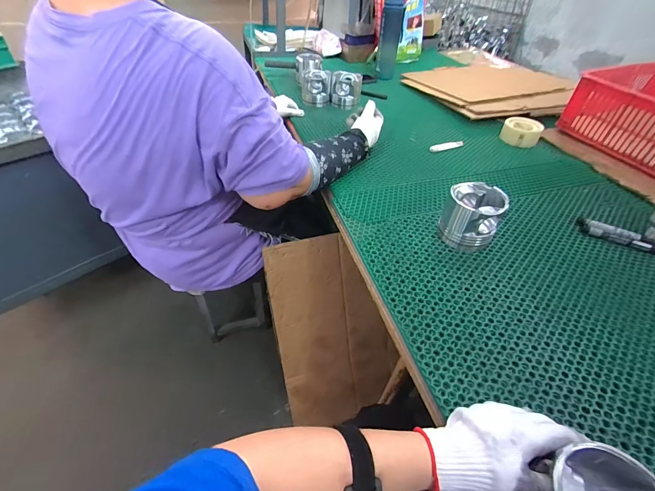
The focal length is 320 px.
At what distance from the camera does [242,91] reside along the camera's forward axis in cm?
52.0

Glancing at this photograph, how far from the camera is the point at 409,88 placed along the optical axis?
1.105m

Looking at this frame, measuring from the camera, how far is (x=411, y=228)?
0.602 metres

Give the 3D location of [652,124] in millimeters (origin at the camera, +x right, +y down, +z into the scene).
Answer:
(704, -261, 687)

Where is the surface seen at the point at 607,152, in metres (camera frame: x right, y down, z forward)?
(0.661, -0.220, 0.748)

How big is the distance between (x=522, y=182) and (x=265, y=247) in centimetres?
62.0

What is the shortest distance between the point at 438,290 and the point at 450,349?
101 mm

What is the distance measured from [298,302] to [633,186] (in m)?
0.807

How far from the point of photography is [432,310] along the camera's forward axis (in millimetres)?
474

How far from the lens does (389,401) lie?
745 mm

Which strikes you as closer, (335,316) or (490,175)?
(490,175)

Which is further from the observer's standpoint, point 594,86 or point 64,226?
point 64,226

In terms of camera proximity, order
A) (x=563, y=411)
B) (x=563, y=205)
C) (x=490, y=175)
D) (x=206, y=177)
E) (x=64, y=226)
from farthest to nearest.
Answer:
(x=64, y=226)
(x=490, y=175)
(x=563, y=205)
(x=206, y=177)
(x=563, y=411)

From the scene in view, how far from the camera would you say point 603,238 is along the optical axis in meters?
0.567

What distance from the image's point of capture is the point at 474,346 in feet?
1.422

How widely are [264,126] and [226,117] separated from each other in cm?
6.5

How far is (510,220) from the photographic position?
623 millimetres

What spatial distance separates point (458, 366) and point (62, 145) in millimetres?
738

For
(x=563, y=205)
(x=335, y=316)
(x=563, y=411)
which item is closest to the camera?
(x=563, y=411)

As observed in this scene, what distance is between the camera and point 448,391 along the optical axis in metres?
0.388

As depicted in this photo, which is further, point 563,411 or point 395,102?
point 395,102

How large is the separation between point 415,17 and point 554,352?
1.348m

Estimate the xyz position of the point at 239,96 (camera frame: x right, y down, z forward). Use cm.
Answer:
(-14.3, -24.3, 51.7)
